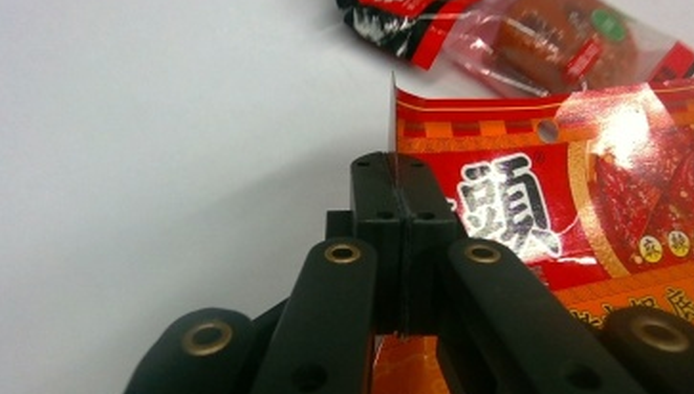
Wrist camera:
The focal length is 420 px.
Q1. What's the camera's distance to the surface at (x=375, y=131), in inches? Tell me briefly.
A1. The surface at (x=375, y=131) sits 6.4 in from the camera.

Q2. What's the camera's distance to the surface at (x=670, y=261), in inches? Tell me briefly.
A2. The surface at (x=670, y=261) sits 4.4 in from the camera.

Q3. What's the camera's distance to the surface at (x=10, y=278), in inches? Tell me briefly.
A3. The surface at (x=10, y=278) sits 4.9 in from the camera.

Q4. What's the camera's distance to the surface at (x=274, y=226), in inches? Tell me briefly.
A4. The surface at (x=274, y=226) sits 5.5 in from the camera.

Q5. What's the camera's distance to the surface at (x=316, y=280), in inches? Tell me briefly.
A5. The surface at (x=316, y=280) sits 2.7 in from the camera.

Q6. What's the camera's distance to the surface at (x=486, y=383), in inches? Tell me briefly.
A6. The surface at (x=486, y=383) sits 2.6 in from the camera.

